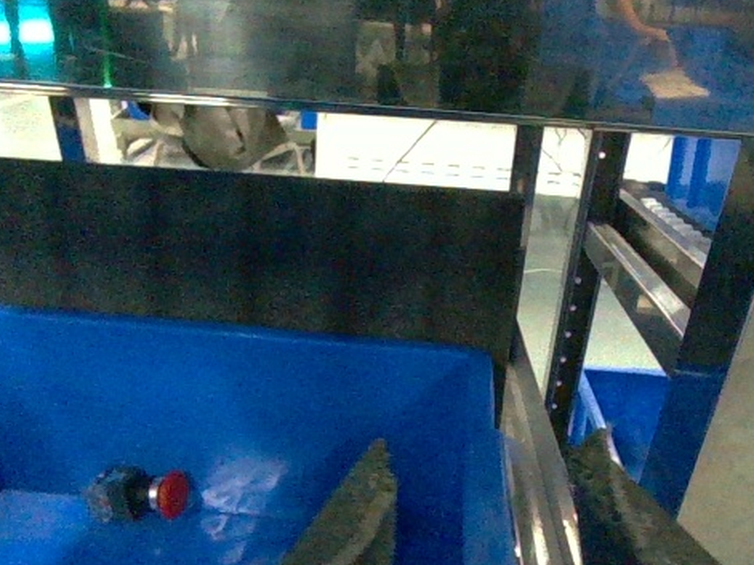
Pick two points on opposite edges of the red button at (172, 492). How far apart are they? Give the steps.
True size ≈ 3.6 cm
Endpoints: (165, 517), (179, 471)
Size in pixels = √((179 - 165)² + (517 - 471)²) = 48 px
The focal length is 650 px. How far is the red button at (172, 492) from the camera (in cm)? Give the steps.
Depth = focal length · true size / size in pixels = 650 · 3.6 / 48 = 48.8 cm
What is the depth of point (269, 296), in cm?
48.7
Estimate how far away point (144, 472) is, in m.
0.529
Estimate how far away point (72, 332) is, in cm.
49.0
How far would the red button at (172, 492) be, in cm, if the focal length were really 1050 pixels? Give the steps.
Depth = focal length · true size / size in pixels = 1050 · 3.6 / 48 = 78.8 cm
